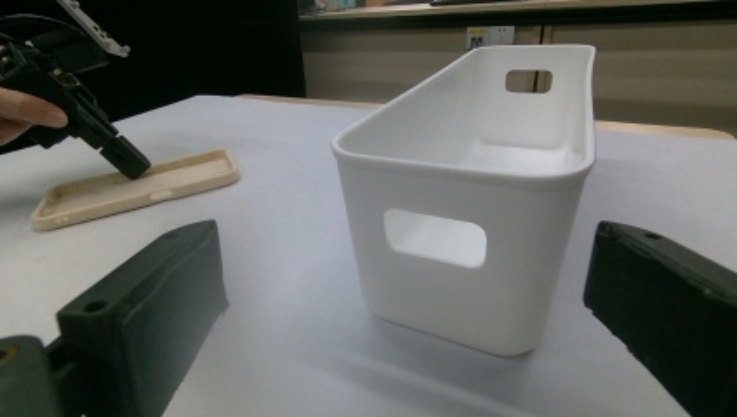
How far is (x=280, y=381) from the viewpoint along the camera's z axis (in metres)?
0.173

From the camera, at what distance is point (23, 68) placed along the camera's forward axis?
302 millimetres

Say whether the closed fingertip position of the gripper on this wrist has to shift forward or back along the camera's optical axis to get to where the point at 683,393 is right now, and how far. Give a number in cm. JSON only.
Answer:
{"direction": "back", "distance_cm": 4.3}

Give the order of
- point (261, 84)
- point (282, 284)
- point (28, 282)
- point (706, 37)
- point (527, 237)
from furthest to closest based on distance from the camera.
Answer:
point (261, 84), point (706, 37), point (28, 282), point (282, 284), point (527, 237)

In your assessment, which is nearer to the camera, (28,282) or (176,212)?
(28,282)

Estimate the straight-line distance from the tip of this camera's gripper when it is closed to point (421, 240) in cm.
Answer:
14.8

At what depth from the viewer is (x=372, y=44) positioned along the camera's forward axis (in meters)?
1.628

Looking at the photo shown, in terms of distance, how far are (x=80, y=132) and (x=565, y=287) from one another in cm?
40.4

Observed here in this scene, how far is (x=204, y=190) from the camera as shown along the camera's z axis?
1.151 feet

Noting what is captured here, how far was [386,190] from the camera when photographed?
145 mm

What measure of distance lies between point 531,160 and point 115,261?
1.155ft

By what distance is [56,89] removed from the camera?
31.7 centimetres

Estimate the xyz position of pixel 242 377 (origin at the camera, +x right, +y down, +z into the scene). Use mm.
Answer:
(-58, 79, 176)

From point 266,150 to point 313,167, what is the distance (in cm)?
8.5

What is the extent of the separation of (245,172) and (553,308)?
30.2 centimetres

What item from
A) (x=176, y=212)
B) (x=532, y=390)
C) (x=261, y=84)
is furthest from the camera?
(x=261, y=84)

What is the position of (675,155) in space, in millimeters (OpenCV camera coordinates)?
(281, -49, 341)

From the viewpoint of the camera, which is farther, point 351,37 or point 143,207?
point 351,37

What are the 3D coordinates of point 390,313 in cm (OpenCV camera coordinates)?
(1.2, 5.3, 18.9)

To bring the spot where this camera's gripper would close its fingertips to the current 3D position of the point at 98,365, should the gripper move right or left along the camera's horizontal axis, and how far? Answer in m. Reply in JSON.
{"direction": "left", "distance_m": 0.049}

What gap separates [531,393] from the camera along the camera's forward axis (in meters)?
0.159

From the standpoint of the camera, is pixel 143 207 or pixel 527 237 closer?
pixel 527 237

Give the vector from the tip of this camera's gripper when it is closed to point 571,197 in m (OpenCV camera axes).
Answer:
(0.057, -0.012, 0.010)

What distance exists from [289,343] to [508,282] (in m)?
0.112

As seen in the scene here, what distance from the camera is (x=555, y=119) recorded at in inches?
13.77

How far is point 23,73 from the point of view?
302mm

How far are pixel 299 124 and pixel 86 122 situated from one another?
0.768ft
